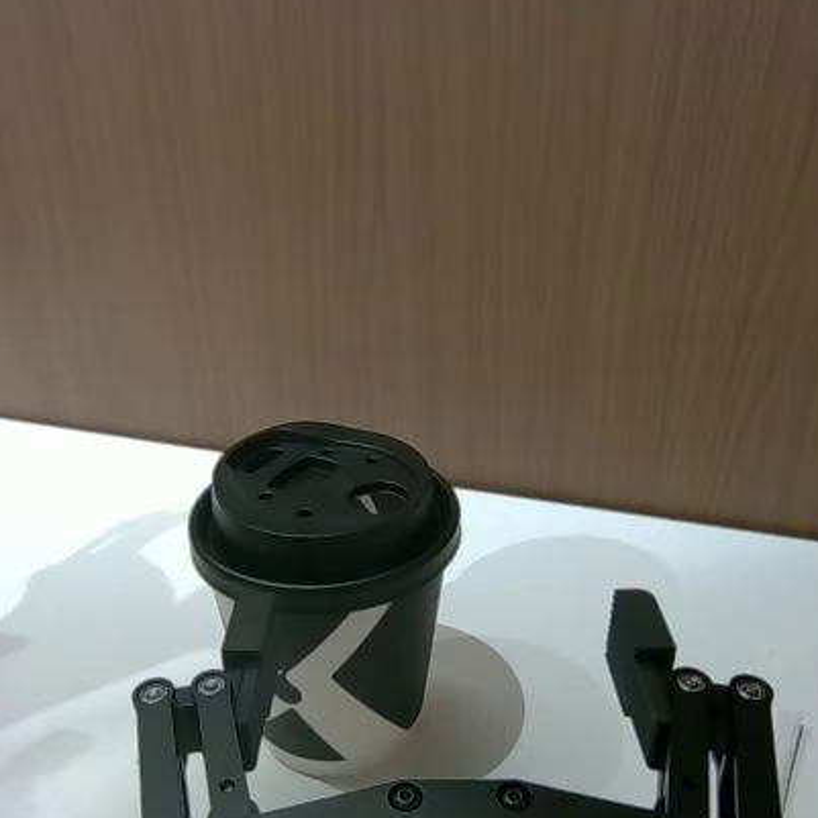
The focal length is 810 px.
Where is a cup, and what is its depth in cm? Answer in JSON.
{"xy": [323, 521], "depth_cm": 24.3}
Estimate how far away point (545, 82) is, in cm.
35.5
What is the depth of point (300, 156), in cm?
40.7
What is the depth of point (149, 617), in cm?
36.7
